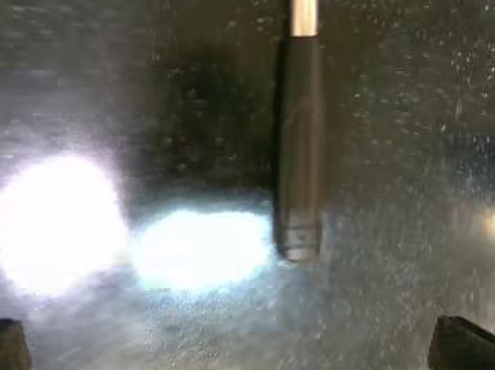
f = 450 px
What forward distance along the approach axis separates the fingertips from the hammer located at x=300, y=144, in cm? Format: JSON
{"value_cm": 7.5}

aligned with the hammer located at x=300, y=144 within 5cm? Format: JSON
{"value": true}

